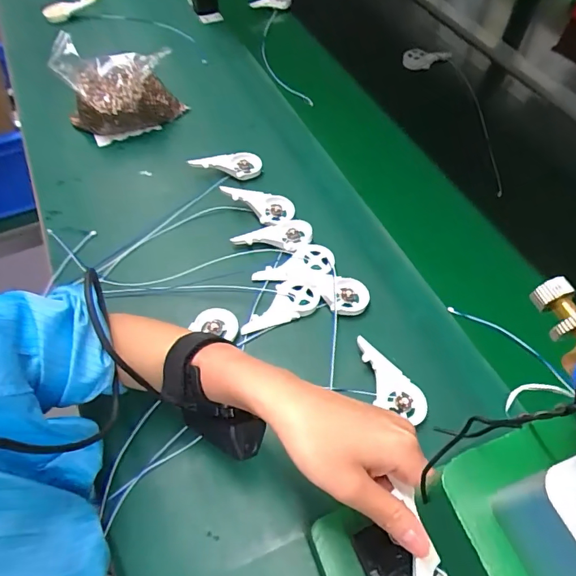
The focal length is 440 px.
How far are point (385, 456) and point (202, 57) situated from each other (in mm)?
762

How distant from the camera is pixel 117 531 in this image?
370mm

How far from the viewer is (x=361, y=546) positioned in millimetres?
317

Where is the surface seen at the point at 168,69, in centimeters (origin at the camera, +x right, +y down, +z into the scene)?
(-18.4, -33.5, 68.0)

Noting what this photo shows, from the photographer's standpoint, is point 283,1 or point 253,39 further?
point 283,1

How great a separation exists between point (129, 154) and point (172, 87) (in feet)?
0.439

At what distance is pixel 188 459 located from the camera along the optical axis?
1.314 ft

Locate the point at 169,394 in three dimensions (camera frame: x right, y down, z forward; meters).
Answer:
(-0.084, 0.075, 0.312)

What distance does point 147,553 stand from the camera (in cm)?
36.2

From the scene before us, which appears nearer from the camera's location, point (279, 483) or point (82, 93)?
point (279, 483)

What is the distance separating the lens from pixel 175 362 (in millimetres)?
311

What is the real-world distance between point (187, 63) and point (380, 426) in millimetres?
740

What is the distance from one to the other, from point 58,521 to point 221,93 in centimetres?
65.6

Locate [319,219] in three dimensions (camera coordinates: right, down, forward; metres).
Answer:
(0.043, -0.094, 0.604)

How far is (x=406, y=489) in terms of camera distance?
25.9 cm

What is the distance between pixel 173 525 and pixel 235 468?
68 millimetres

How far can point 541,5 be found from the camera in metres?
1.078

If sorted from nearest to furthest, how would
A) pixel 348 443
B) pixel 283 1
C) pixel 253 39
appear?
1. pixel 348 443
2. pixel 253 39
3. pixel 283 1

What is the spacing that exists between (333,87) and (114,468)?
2.644 ft

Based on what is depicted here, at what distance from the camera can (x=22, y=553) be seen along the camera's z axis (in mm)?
245

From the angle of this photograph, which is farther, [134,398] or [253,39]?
[253,39]

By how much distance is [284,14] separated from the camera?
0.920 metres

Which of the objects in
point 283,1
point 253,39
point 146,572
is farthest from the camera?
point 283,1
